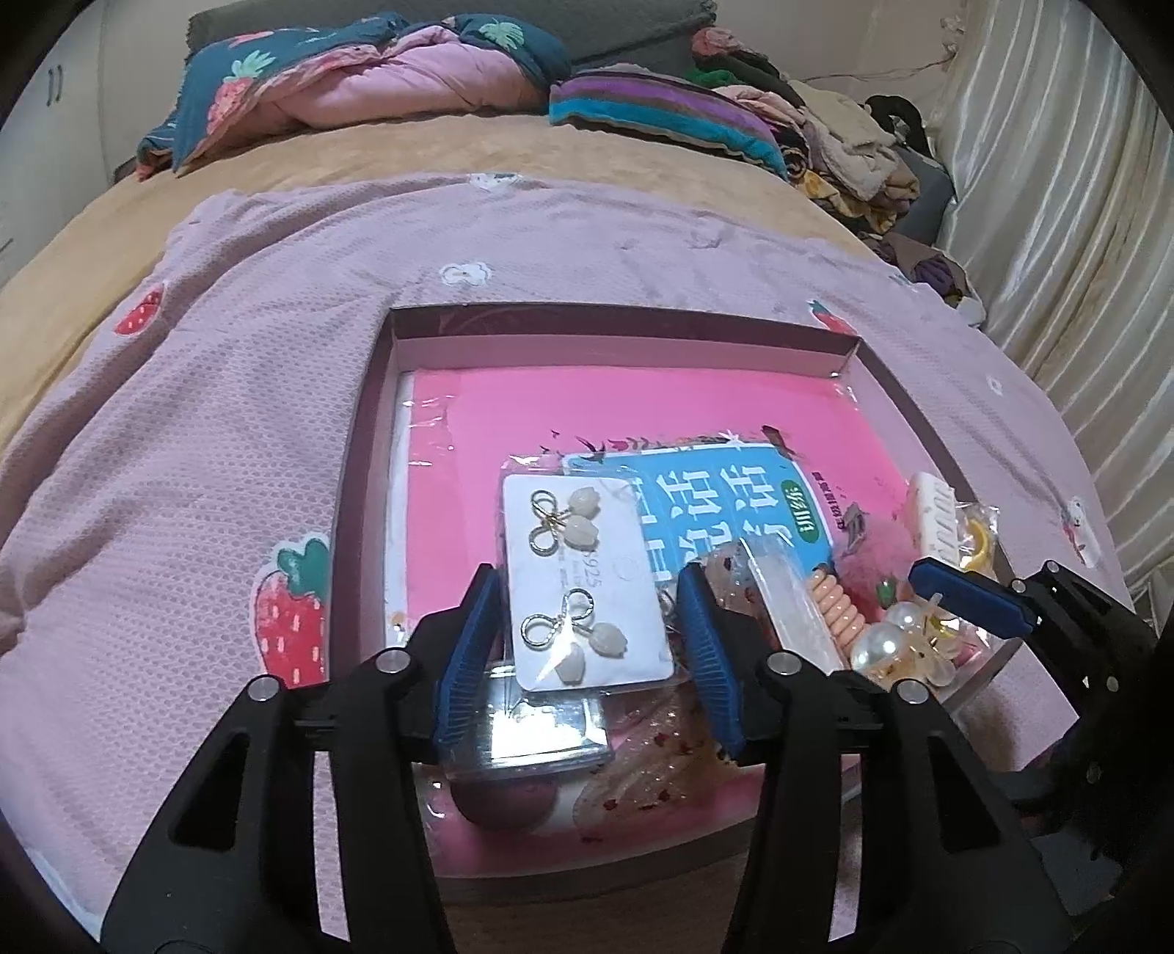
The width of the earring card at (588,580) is 3.8 centimeters.
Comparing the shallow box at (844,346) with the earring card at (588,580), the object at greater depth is the shallow box.
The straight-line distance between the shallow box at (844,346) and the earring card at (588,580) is 26.5 centimeters.
